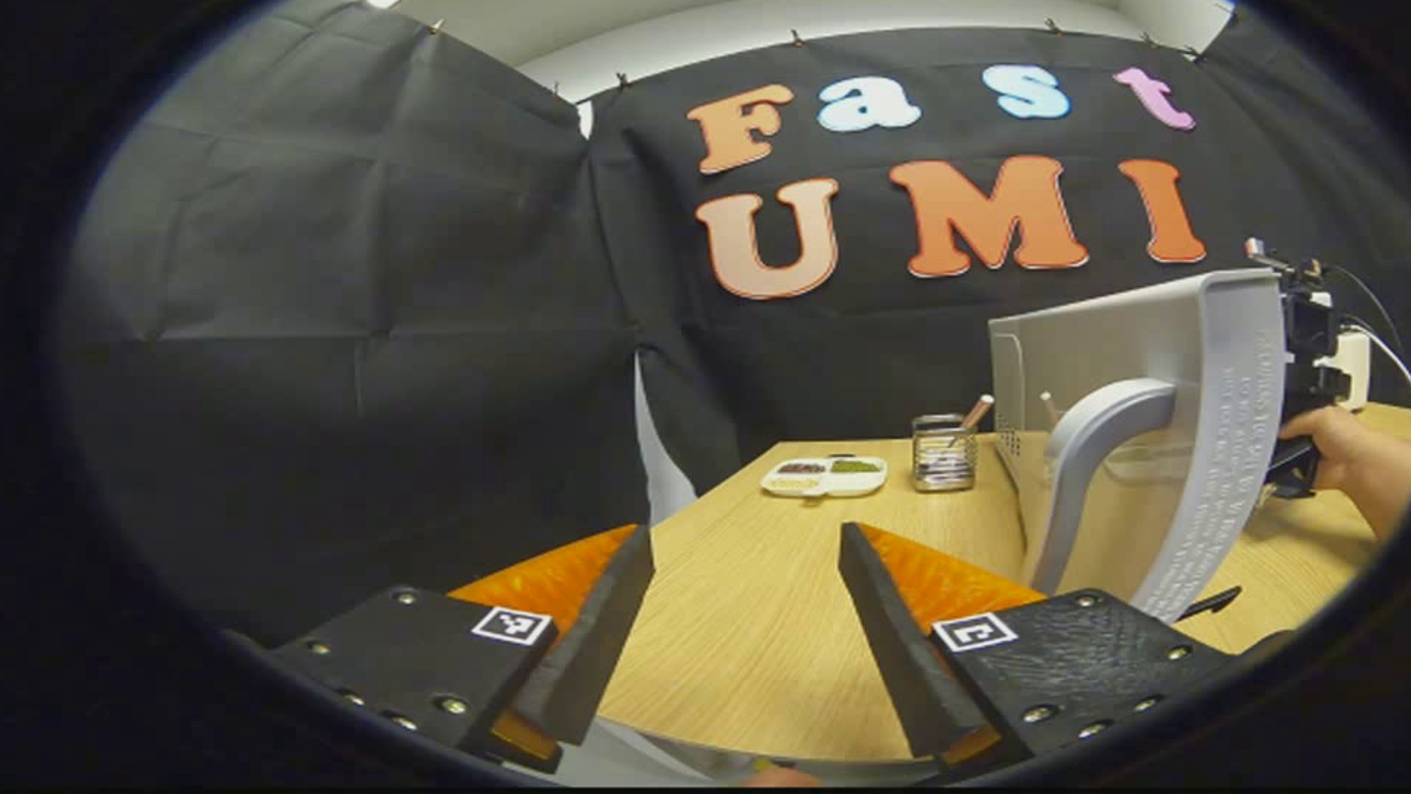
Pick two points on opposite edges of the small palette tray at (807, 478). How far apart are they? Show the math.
True size ≈ 17.3 cm
Edges: (762, 479), (886, 474)
Size in the image = √((886 - 762)² + (479 - 474)²) = 124 px
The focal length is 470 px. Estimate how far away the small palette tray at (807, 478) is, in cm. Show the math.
Depth = focal length × true size / size in the image = 470 × 17.3 / 124 = 65.6 cm
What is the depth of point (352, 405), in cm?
51.8
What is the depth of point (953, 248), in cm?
84.9
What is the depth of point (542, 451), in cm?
85.7
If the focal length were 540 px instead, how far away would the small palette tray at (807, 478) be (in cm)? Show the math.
Depth = focal length × true size / size in the image = 540 × 17.3 / 124 = 75.3 cm
